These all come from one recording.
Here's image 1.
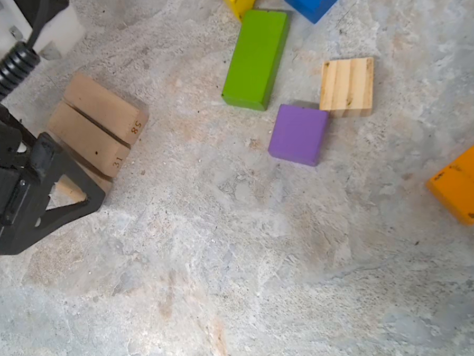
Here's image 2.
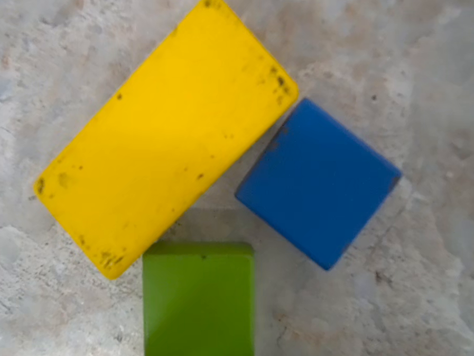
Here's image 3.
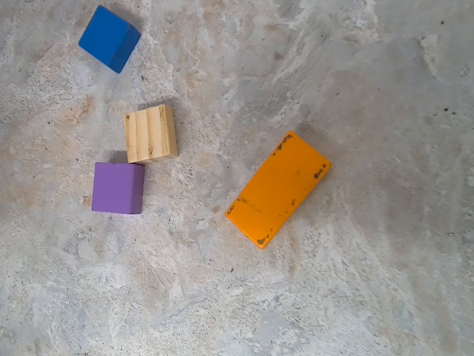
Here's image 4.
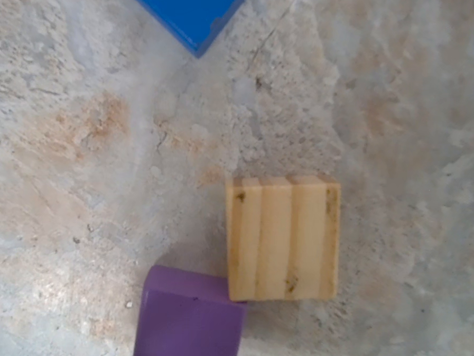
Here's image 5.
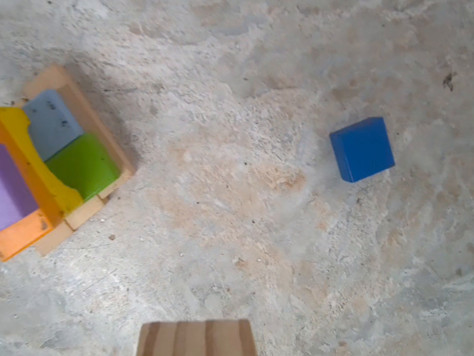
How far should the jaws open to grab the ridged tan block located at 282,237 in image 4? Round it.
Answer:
Roughly 3 cm.
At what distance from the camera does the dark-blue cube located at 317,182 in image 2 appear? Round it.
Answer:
Roughly 9 cm.
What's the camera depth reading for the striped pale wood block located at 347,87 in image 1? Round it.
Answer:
Roughly 21 cm.
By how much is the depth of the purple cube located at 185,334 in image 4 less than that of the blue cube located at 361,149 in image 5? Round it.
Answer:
12 cm.
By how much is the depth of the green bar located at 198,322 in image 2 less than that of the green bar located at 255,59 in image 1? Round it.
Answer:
14 cm.
